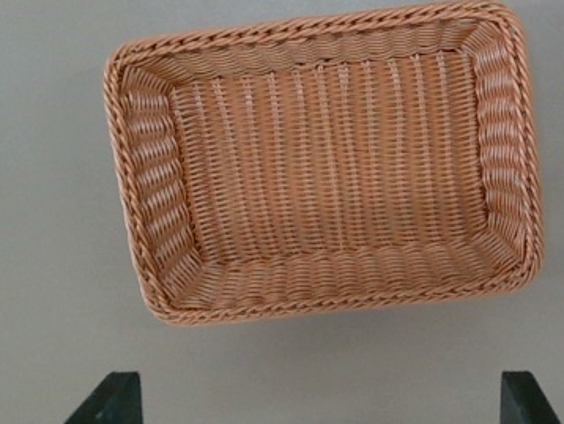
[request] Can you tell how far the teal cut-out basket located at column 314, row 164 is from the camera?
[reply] I can't spot any teal cut-out basket.
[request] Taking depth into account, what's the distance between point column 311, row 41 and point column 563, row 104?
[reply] 0.235 m
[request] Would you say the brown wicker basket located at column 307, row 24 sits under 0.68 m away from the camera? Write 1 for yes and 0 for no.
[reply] 1
